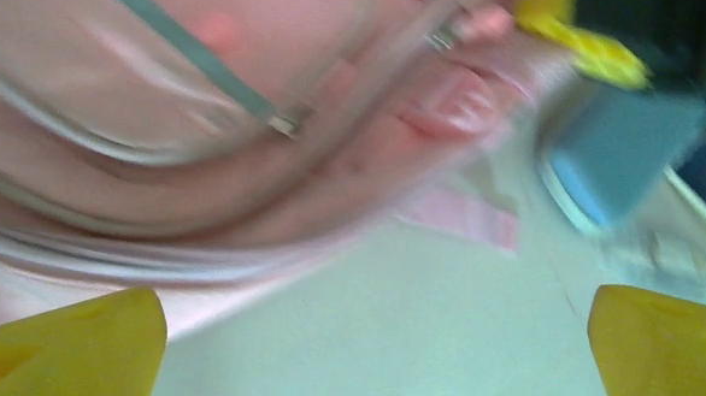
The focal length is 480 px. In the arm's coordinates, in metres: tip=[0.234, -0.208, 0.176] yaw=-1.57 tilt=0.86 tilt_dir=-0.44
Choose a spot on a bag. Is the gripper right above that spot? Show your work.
Bag: pixel (240, 48)
Going straight down, the gripper lands at: (261, 300)
Gap right in the image: about -0.016 m
Gap up in the image: about 0.099 m
Image right, in the arm's axes = (cos(yaw), sin(yaw)) = (cos(-1.57), sin(-1.57)) = (0.001, -1.000)
Image up, in the arm's axes = (-sin(yaw), cos(yaw)) = (1.000, 0.001)
Move = gap right * image right + gap up * image up = -0.016 * (0.001, -1.000) + 0.099 * (1.000, 0.001) = (0.099, 0.016) m
Target = tip + move = (0.234, -0.208) + (0.099, 0.016) = (0.333, -0.192) m
Distance to move = sqrt(0.099^2 + 0.016^2) = 0.100 m
Lined up (within 0.02 m)? 0.100 >= 0.02, so no
